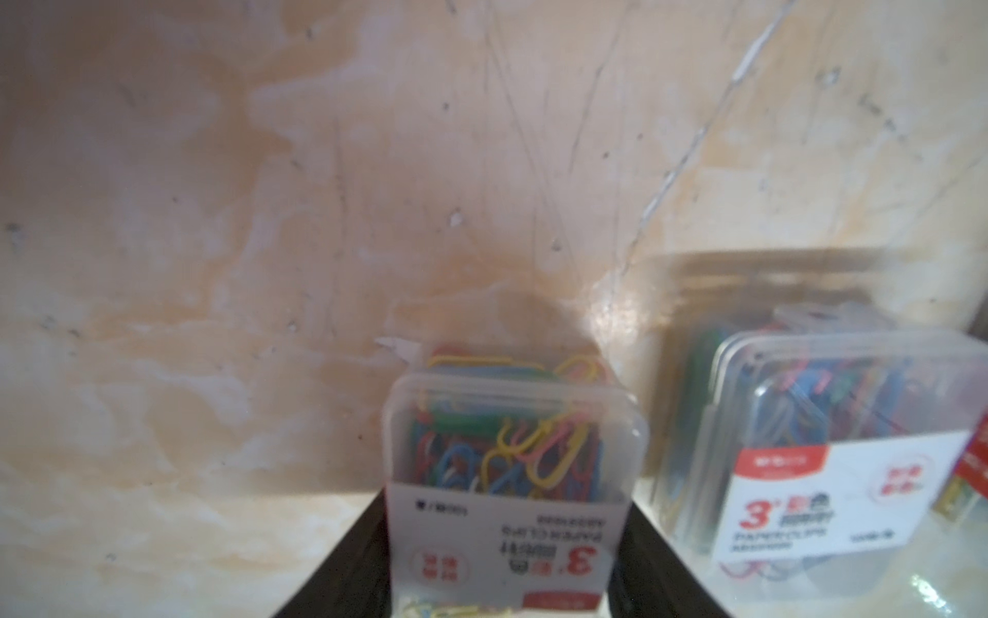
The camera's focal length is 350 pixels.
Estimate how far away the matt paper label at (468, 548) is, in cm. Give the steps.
Real size ~ 4.9 cm
Edges: (390, 542), (613, 561)
Size in the image = sqrt((613 - 390)**2 + (561 - 542)**2) = 224 px
Depth = focal length * real size / size in the image = 350 * 4.9 / 224 = 7.7 cm
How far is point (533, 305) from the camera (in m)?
0.083
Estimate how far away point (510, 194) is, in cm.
7.3
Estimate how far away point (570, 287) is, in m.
0.082
